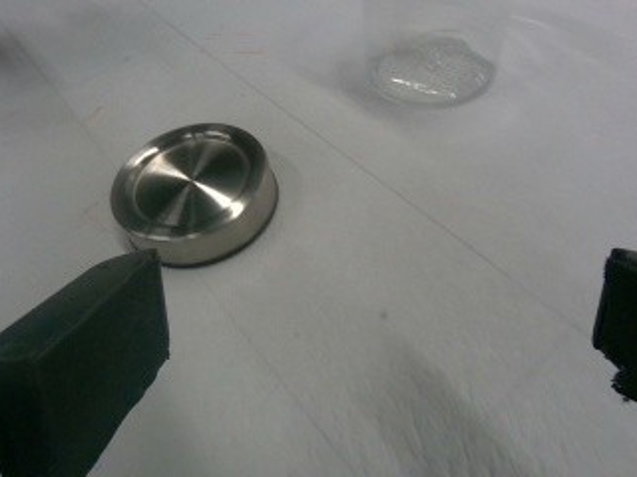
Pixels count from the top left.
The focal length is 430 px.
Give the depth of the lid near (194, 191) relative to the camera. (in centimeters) approx. 19.1 cm
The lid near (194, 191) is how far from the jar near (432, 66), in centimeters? approx. 16.0 cm
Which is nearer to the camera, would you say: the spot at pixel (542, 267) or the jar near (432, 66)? the spot at pixel (542, 267)
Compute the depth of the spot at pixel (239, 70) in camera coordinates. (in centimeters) approx. 27.4 cm
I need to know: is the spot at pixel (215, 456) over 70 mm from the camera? yep
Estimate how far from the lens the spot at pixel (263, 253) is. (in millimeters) approx. 189 mm
